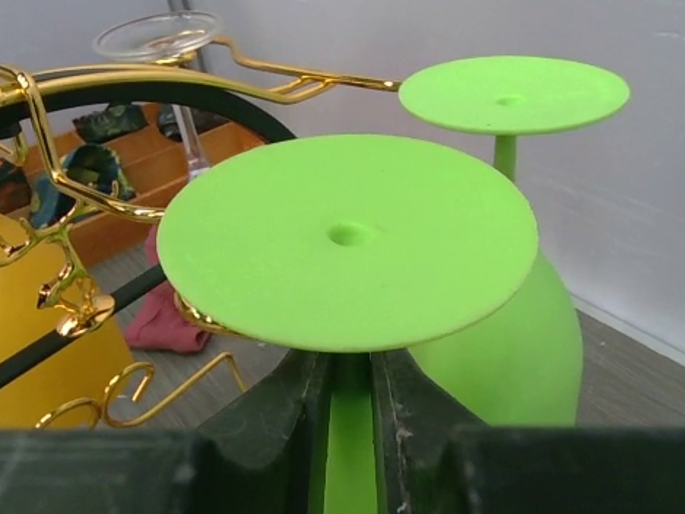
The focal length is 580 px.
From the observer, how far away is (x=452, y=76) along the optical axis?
20.7cm

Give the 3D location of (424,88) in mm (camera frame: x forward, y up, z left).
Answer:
(199, 58, -28)

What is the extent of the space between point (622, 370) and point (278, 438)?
402 millimetres

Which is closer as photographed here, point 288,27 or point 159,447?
point 159,447

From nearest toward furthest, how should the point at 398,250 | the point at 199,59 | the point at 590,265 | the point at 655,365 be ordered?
the point at 398,250 < the point at 655,365 < the point at 590,265 < the point at 199,59

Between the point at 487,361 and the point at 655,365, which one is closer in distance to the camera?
the point at 487,361

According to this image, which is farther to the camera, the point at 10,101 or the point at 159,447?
the point at 10,101

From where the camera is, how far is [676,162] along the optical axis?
0.375 m

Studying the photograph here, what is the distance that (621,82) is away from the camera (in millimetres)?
184

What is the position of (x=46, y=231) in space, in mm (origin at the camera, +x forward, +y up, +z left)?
(197, 9, 100)

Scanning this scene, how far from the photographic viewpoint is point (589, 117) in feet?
0.541

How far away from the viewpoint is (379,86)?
243 mm

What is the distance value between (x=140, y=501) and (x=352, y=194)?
9.6cm

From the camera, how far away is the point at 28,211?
0.625m

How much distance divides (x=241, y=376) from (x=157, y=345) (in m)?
0.083

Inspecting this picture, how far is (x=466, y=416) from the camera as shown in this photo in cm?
8.6

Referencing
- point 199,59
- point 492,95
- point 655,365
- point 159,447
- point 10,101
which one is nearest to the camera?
point 159,447

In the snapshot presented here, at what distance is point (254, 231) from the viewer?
0.114 meters

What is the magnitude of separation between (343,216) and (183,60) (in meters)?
0.229

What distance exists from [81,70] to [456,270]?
0.143 m

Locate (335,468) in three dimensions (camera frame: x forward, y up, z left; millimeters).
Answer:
(121, -45, 1)

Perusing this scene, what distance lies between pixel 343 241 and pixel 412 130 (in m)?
0.482

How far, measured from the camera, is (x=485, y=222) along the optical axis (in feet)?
0.372
